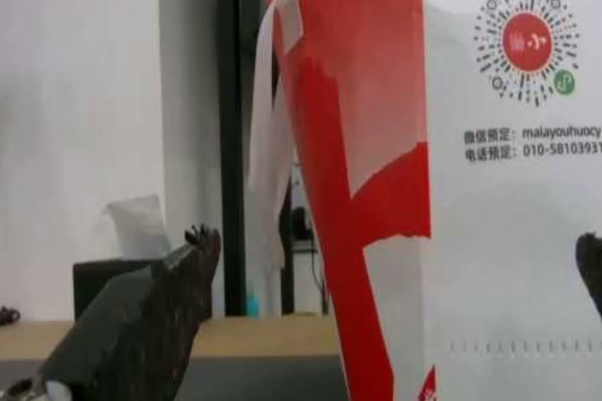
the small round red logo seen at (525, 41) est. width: 0.02 m
